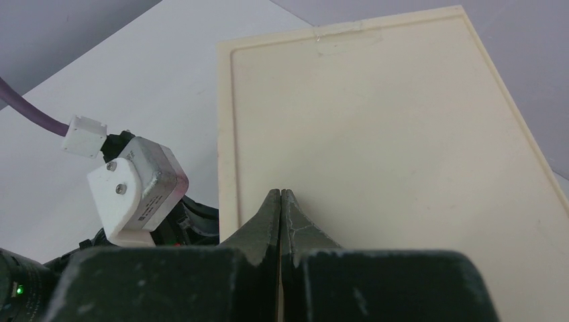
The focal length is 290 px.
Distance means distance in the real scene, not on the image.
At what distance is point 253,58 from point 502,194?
0.155m

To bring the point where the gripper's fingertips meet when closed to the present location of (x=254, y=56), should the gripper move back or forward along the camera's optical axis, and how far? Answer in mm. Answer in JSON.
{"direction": "forward", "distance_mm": 33}

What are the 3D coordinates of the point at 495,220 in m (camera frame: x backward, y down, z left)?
(-0.138, 0.028, -0.102)

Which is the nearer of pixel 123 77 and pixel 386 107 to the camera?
pixel 386 107

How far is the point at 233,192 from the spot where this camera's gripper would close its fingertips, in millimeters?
24

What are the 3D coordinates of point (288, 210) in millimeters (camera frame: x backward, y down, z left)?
(-112, 19, -2)

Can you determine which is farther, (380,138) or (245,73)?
(245,73)

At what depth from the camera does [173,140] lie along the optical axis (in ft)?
1.467

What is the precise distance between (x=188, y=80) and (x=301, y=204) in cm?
41.6

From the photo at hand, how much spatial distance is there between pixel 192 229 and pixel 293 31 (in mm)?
156

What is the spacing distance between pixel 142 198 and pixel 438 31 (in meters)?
0.201

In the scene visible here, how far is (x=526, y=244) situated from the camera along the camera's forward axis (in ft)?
0.436

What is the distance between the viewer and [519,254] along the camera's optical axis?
132 millimetres

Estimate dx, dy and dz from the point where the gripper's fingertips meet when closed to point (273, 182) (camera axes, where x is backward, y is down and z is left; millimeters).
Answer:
(-2, -6, 3)

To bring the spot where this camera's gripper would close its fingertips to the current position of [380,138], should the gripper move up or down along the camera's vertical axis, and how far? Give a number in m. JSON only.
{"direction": "up", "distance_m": 0.030}

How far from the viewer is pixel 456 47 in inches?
6.89

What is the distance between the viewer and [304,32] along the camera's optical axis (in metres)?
0.187

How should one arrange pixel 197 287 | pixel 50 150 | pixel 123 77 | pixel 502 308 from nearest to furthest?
pixel 197 287
pixel 502 308
pixel 50 150
pixel 123 77

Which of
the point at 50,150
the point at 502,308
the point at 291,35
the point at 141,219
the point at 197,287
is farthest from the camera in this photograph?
the point at 50,150

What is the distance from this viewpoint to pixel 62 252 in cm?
39.1

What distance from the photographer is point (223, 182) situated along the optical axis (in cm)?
15.3

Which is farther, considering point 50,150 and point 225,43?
point 50,150

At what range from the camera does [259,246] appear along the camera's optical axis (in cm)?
7.8

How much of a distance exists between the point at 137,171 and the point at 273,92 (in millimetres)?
87

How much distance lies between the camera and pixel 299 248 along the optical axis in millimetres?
76

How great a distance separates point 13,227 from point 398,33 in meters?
0.543

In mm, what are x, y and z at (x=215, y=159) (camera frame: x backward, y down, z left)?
(-434, -3, 101)
